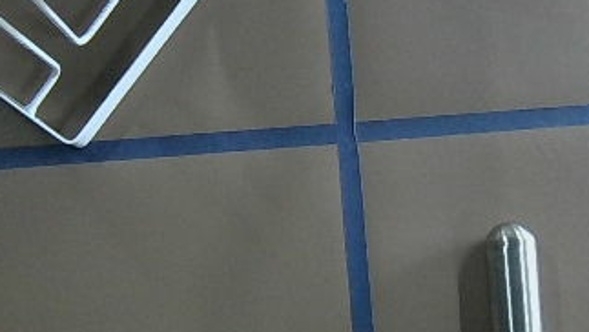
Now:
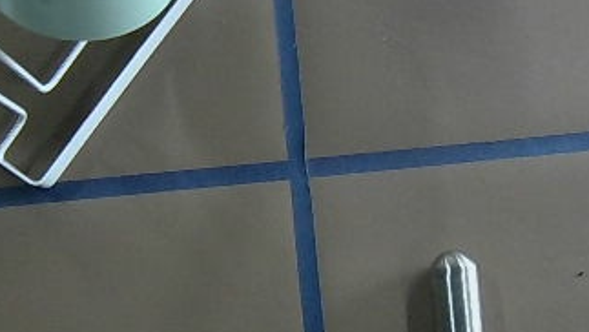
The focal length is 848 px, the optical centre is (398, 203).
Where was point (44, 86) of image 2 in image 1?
[80, 38]
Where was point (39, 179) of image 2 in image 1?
[72, 138]
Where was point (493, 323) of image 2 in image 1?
[548, 299]
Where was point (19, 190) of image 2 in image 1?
[51, 149]
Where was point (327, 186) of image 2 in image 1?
[377, 152]
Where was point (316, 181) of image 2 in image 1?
[365, 146]
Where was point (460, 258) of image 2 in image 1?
[518, 230]
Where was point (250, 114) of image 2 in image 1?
[296, 73]
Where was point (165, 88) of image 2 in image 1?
[206, 44]
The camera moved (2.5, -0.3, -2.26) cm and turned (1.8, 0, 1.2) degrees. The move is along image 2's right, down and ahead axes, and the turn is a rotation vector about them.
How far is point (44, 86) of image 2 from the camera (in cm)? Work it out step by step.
In image 1: (80, 38)
Lens distortion: small
Corrected for the turn = (80, 38) rotated by (-1.8, 0, -1.2) degrees = (79, 72)
Disparity in x = 79 − 44 = 35 px
Pixels from centre = 79 − 398 = -319 px
Depth = (focal length × move right − pixels from centre × move ahead) ÷ disparity = (848 × 2.5 − (-319) × (-2.26)) ÷ 35 = (2120 − 720.94) ÷ 35 = 1399.06 ÷ 35 = 40.0 cm
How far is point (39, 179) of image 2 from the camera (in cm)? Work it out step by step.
In image 1: (72, 138)
Lens distortion: small
Corrected for the turn = (72, 138) rotated by (-1.8, 0, -1.2) degrees = (72, 172)
Disparity in x = 72 − 39 = 33 px
Pixels from centre = 72 − 398 = -326 px
Depth = (focal length × move right − pixels from centre × move ahead) ÷ disparity = (848 × 2.5 − (-326) × (-2.26)) ÷ 33 = (2120 − 736.76) ÷ 33 = 1383.24 ÷ 33 = 41.9 cm
